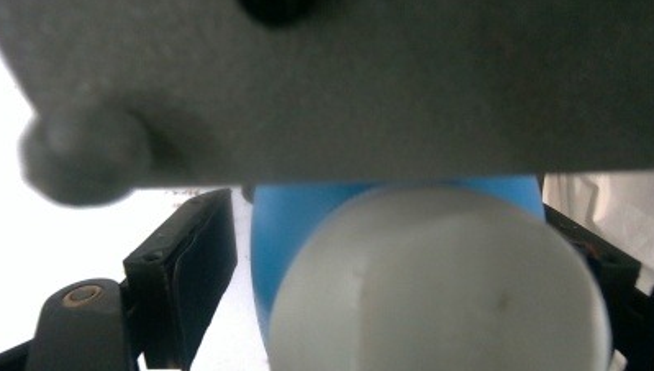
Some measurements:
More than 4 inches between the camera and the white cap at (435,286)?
nope
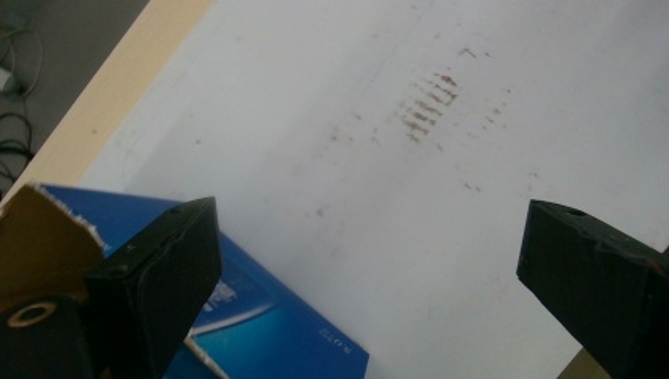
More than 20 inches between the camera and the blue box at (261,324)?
nope
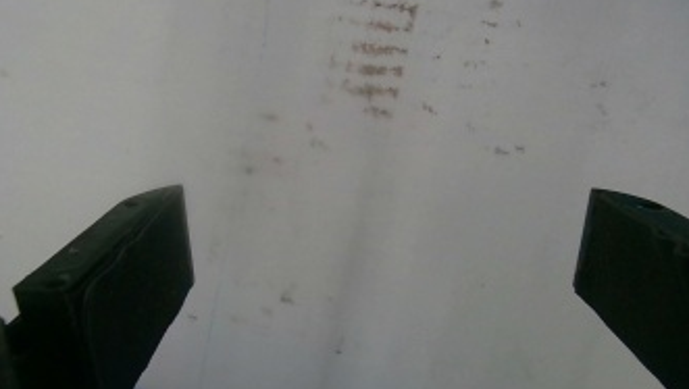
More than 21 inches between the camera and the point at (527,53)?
nope
